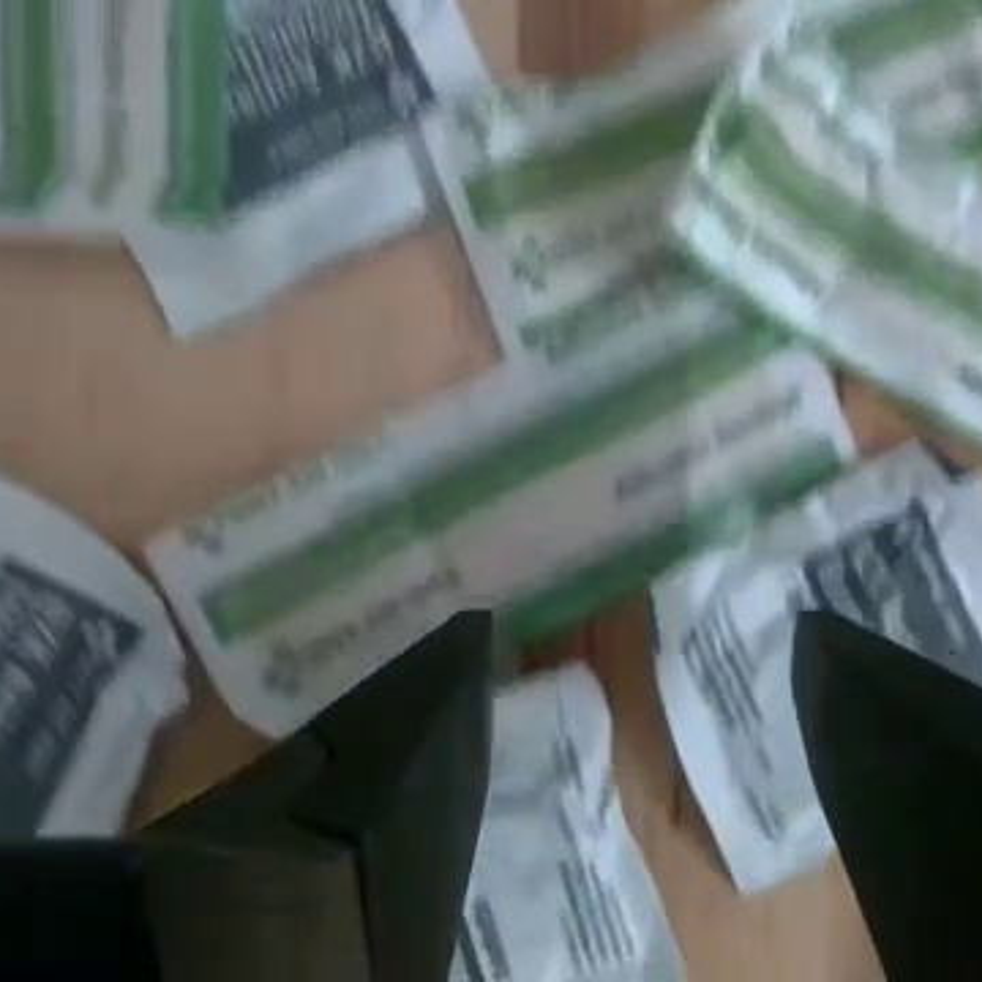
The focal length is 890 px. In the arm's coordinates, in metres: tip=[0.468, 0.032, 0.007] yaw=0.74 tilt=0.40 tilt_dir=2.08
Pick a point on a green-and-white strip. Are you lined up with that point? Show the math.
Green-and-white strip: at (506, 506)
Spot straight below the gripper: (643, 633)
Offset right in the picture ≈ -0.018 m
Offset up in the picture ≈ 0.017 m
Picture right, in the arm's axes = (cos(yaw), sin(yaw)) = (cos(0.74), sin(0.74)) = (0.738, 0.674)
Picture up, in the arm's axes = (-sin(yaw), cos(yaw)) = (-0.674, 0.738)
Move = offset right · picture right + offset up · picture up = -0.018 · (0.738, 0.674) + 0.017 · (-0.674, 0.738) = (-0.025, 0.000) m
Target = tip + move = (0.468, 0.032) + (-0.025, 0.000) = (0.443, 0.032) m
Length of the move = √((-0.025)² + 0.000²) = 0.025 m
Lined up (within 0.02 m)? 0.025 ≥ 0.02, so no
